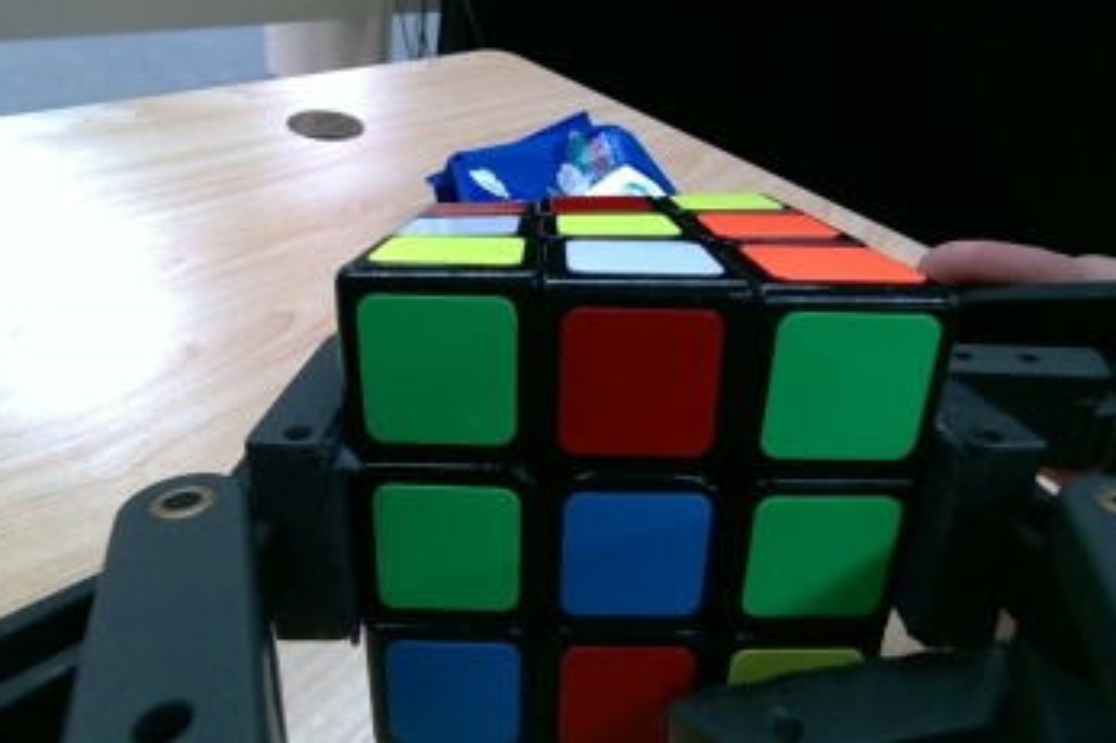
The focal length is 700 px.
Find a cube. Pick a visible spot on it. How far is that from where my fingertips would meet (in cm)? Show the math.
Where the fingertips would meet: pixel (595, 369), depth ~ 11.2 cm
Cube: pixel (641, 455), depth ~ 7.2 cm
Forward = object depth - fingertip depth = 7.2 - 11.2 = -4.0 cm
Right of the fingertips ~ 0.1 cm
Down from the fingertips ~ 0.8 cm
Straight-line distance = sqrt(forward**2 + right**2 + down**2) = sqrt((-4.0)**2 + 0.1**2 + 0.8**2) = 4.1 cm
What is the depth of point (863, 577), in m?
0.075
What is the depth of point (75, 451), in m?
0.229
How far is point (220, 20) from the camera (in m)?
1.550
